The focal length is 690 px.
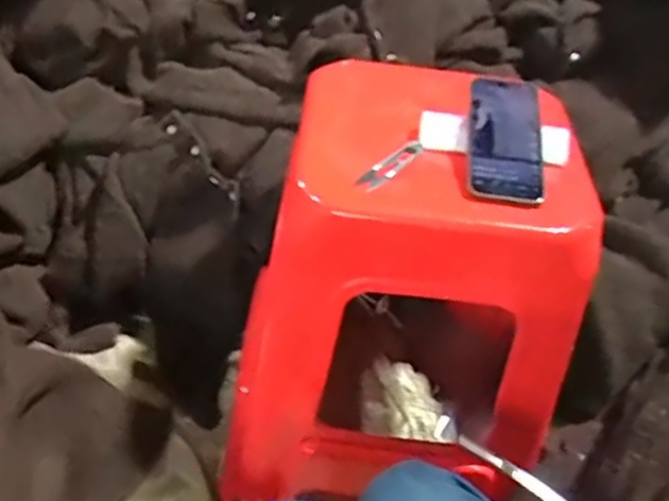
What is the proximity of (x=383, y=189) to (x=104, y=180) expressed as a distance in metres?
0.540

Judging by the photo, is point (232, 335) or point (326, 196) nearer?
point (326, 196)

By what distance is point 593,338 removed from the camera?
39.82 inches

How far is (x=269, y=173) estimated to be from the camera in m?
1.052

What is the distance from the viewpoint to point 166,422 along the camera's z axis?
0.890 metres

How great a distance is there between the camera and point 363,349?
1171 mm

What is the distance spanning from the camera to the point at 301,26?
117.4cm

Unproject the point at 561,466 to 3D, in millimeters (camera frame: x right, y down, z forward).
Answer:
(286, 273, 871)

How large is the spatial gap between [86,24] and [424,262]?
2.433 feet

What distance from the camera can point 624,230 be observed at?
1044 mm

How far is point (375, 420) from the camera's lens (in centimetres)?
100.8

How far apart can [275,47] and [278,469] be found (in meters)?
0.664

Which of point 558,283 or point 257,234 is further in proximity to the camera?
point 257,234

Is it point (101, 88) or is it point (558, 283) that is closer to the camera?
point (558, 283)

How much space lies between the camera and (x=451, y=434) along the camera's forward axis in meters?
1.020

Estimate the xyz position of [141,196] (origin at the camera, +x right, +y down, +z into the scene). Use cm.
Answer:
(-28.5, -7.9, 102.2)

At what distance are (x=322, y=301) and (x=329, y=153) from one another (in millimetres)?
152

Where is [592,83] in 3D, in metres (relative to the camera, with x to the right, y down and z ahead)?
(0.385, -0.250, 1.032)

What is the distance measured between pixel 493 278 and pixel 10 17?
86.3 centimetres

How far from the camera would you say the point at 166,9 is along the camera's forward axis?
106.6cm

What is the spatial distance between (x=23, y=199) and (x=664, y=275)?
0.970 m
